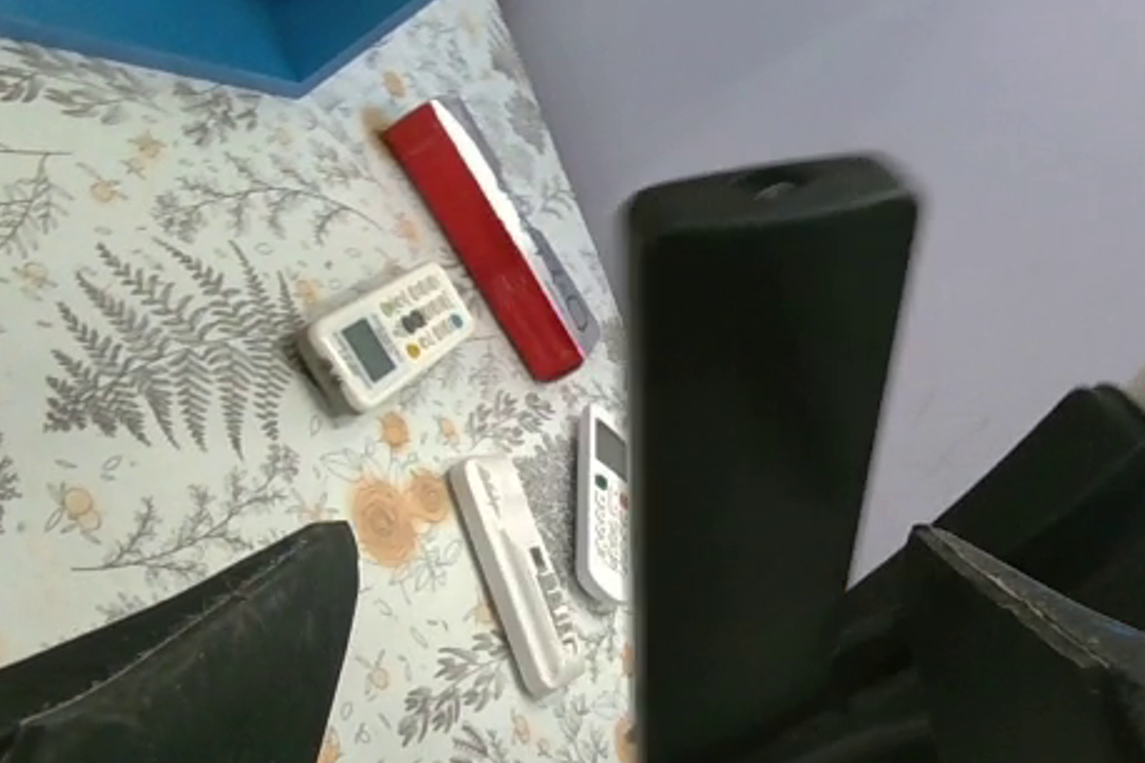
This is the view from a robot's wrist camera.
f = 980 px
How wide does the hand have to open to take the white remote at x=516, y=564 (cm)? Roughly is fine. 4 centimetres
What is the distance between the camera and the white remote at x=516, y=564 (cm)? Roughly is fine. 53 centimetres
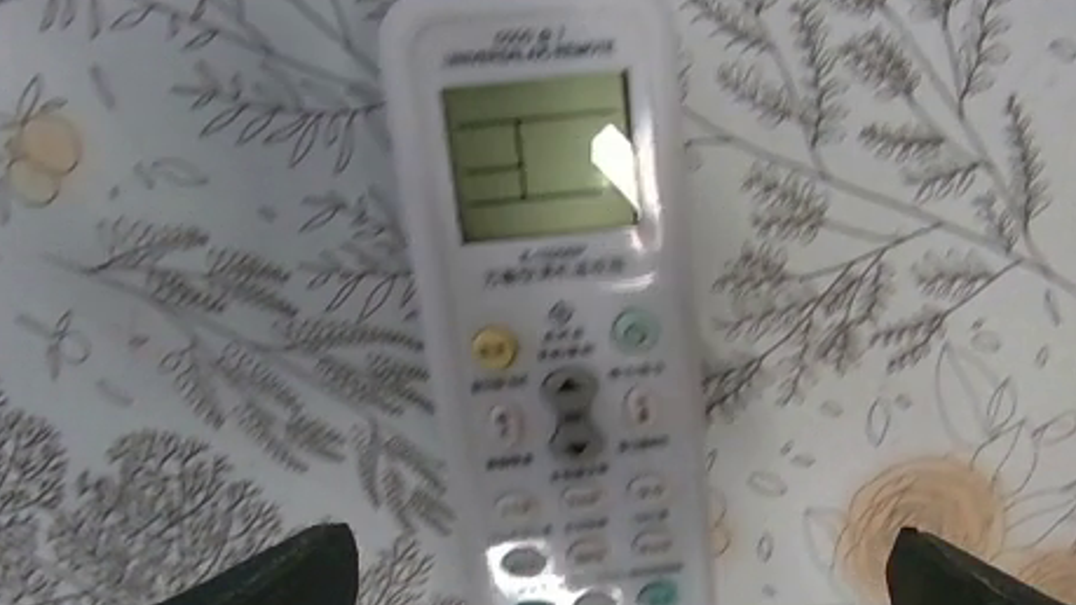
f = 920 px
How wide does the hand have to open to take the display at x=542, y=151 (cm)? Roughly is fine. 3 centimetres
What is the distance between the camera and the white remote at x=533, y=92 (cm)? Roughly is fine. 15 centimetres
